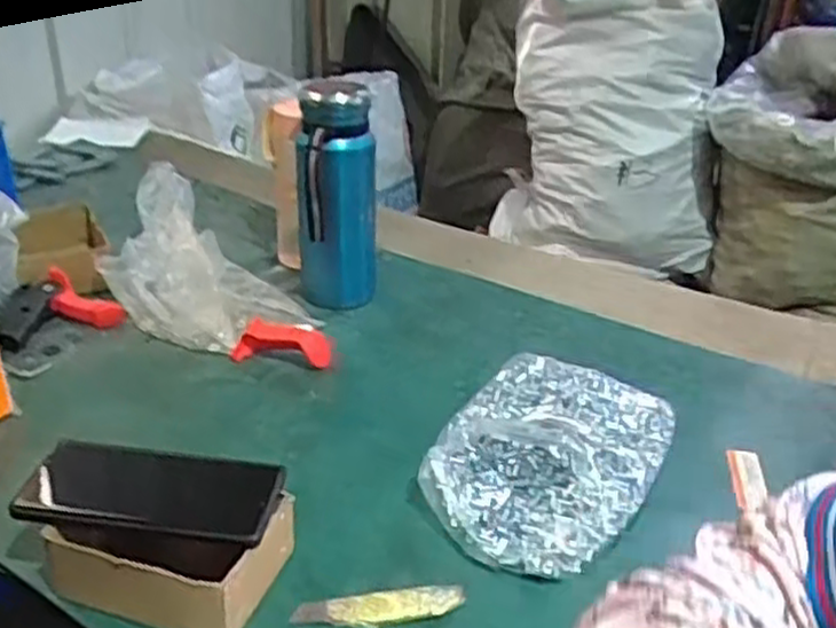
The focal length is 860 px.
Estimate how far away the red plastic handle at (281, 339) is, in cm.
76.9
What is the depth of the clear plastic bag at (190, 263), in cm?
79.4
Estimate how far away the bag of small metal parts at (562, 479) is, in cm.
67.5
